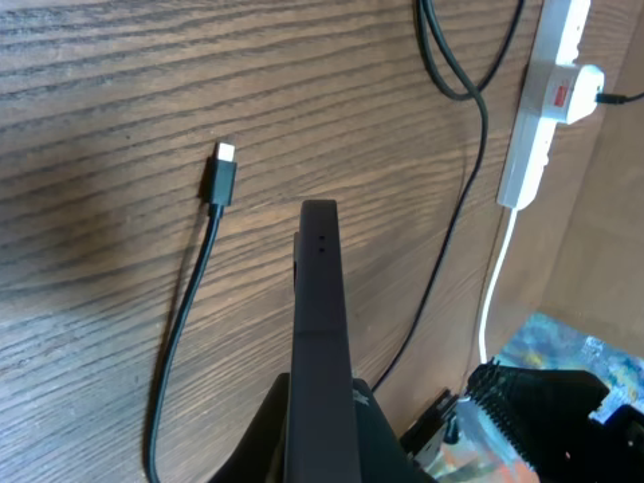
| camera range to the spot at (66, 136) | 5.9 inches. |
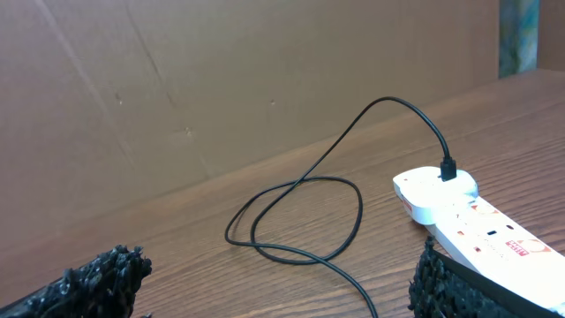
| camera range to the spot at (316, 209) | 16.7 inches. |
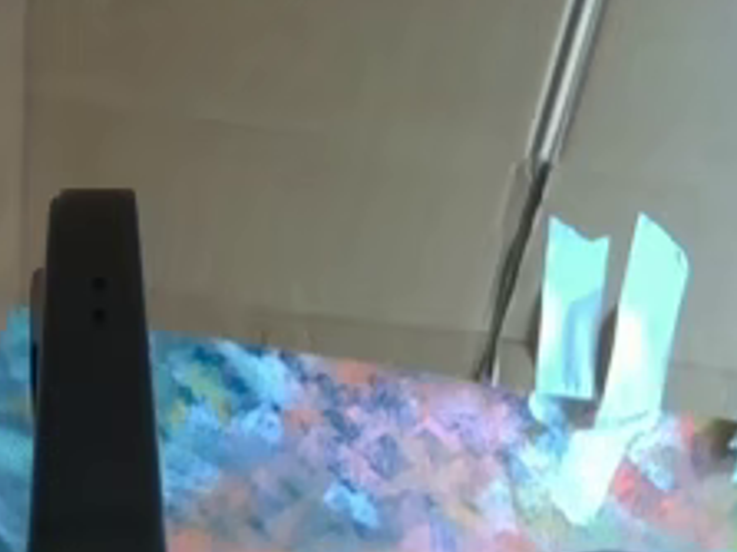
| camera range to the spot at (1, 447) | 39.4 inches. |
